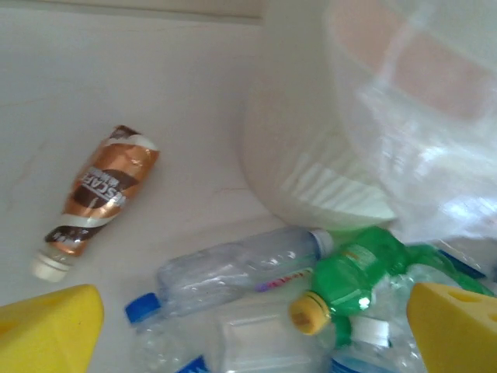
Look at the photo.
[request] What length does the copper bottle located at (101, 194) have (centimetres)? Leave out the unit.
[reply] 17.2
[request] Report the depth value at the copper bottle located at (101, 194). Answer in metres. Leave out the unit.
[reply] 0.287
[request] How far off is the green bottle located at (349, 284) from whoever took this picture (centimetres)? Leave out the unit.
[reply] 27.1
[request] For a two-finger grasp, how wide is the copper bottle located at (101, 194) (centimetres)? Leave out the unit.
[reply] 4.3
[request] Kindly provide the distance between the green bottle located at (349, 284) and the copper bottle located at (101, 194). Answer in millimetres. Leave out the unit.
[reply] 243
